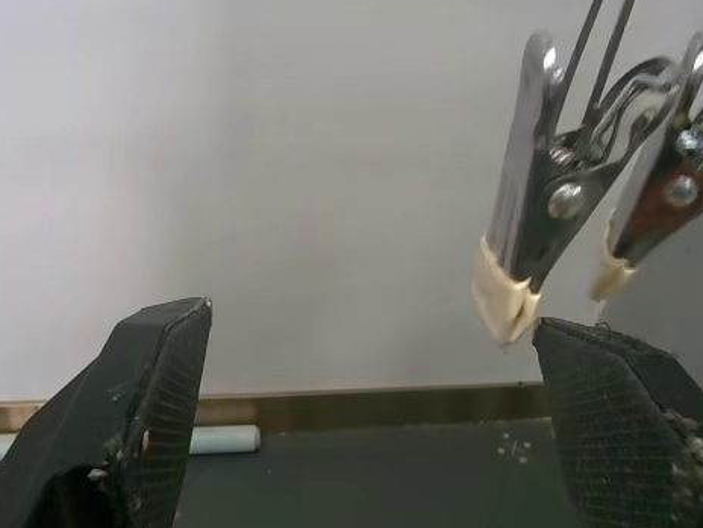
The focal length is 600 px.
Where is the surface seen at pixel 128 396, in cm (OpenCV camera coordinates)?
(-2.6, 1.5, 6.7)

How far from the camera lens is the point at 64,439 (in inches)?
2.43

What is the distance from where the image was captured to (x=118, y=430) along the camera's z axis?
62mm

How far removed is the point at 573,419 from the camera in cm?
8.9

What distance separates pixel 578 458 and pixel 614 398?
0.016 metres

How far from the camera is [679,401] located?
2.76 inches

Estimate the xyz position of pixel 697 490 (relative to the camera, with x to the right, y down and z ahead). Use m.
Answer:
(0.037, 0.024, 0.063)

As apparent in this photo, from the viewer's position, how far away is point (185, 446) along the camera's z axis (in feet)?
0.273

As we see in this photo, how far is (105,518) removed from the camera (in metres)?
0.061

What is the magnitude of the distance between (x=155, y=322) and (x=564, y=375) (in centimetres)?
6.2

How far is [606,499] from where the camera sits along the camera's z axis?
79 mm

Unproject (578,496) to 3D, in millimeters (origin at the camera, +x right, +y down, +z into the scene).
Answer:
(34, 35, 89)

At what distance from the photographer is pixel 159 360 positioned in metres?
0.073

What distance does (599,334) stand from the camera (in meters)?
0.088
